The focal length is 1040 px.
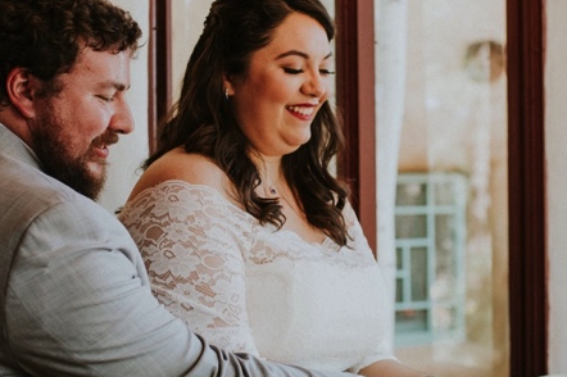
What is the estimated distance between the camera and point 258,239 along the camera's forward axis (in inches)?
70.8

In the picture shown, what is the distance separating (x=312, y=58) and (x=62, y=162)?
1.85 ft

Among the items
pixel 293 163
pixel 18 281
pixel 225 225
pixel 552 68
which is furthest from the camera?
pixel 552 68

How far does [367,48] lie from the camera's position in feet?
8.86

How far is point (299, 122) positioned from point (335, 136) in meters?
0.21

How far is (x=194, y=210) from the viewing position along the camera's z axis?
1.71 meters

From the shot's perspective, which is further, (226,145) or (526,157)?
(526,157)

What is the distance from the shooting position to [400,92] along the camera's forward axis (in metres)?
3.40

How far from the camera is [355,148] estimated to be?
106 inches

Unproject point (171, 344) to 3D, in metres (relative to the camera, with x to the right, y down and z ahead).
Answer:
(-0.15, 0.21, 1.41)

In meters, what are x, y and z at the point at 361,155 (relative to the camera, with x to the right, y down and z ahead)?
(0.20, -0.08, 2.67)

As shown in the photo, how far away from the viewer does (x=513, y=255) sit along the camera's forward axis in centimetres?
268

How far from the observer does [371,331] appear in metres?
1.91

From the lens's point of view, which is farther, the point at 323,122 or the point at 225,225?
the point at 323,122

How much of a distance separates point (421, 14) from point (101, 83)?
2.02m

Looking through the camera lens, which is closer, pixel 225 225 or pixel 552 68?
pixel 225 225

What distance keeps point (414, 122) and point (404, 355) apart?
2.60ft

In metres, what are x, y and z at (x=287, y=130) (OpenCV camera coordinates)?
(0.01, -0.11, 1.93)

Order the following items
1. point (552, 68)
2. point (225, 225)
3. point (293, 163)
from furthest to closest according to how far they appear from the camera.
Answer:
point (552, 68)
point (293, 163)
point (225, 225)

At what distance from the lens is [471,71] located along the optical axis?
328cm

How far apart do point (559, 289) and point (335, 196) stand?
858 mm

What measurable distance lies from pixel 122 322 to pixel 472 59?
6.95ft

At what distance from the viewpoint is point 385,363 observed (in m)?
2.01
